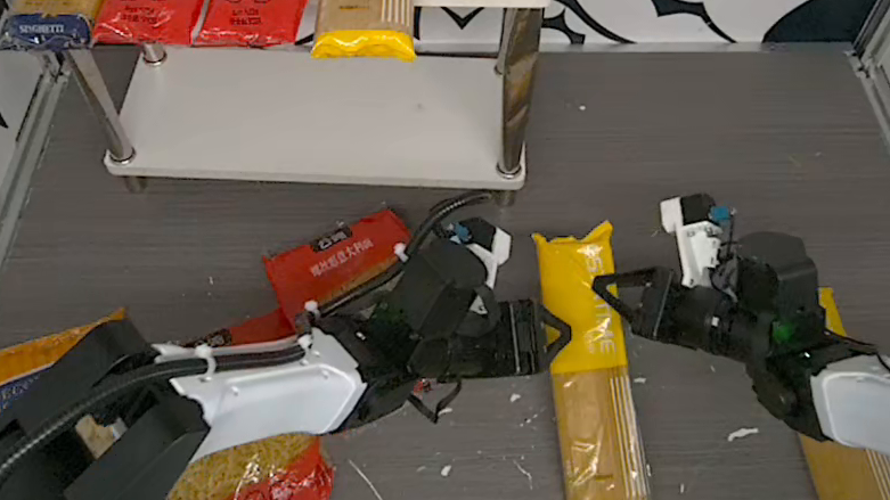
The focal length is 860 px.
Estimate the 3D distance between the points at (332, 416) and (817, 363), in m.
0.377
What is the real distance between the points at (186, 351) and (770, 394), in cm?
46.0
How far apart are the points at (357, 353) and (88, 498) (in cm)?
23.9
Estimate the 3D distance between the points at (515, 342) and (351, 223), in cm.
31.8
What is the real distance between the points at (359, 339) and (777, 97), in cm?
82.3
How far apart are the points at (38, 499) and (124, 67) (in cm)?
75.4
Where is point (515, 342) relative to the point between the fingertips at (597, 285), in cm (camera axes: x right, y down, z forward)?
-9.9, 2.8, -13.4
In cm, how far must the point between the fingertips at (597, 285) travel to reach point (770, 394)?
23.4
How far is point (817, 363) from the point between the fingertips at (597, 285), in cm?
25.9
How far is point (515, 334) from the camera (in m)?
0.765
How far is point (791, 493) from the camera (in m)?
0.853
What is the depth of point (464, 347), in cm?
75.3
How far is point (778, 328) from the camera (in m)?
0.720
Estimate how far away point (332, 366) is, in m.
0.616
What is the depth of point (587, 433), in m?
0.853
